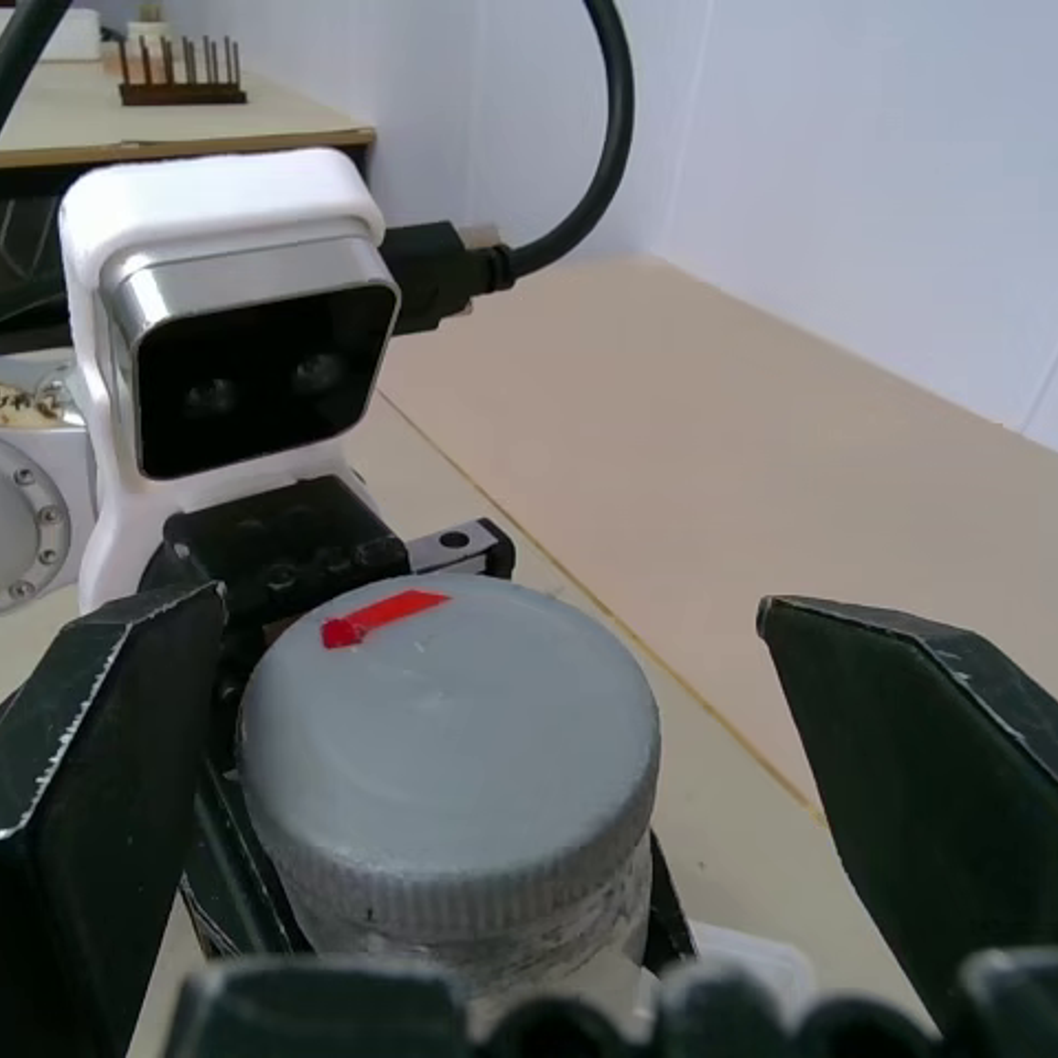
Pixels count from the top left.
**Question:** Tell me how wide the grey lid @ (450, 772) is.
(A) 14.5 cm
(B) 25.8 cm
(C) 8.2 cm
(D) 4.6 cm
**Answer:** D

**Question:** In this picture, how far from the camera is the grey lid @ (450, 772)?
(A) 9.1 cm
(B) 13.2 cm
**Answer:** A

